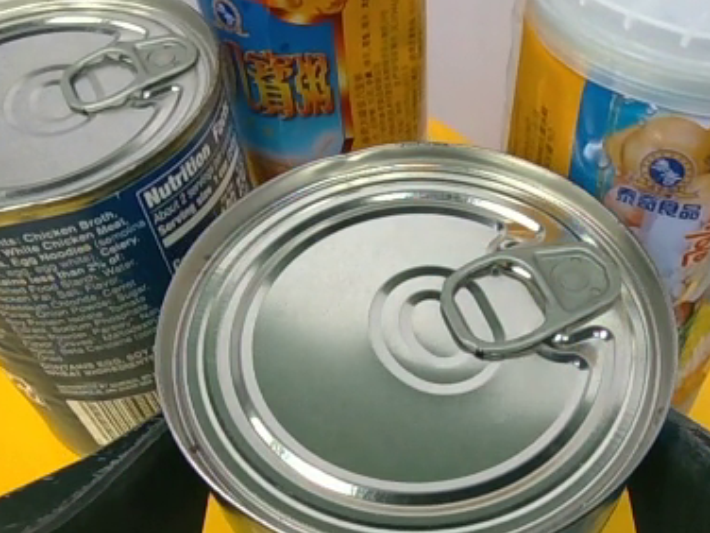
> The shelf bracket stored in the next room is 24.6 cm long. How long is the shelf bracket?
24.6 cm
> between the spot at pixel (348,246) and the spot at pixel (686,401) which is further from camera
That's the spot at pixel (686,401).
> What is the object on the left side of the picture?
It is a food can with a dark blue label and a pull-tab lid.
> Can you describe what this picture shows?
A close-up view of several food cans on a yellow surface, with a silver pull-tab lid in front and dark gripper fingers at the lower edges.
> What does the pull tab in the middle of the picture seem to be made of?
It seems to be made of metal.
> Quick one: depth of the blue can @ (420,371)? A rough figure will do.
Roughly 11 cm from the viewpoint.
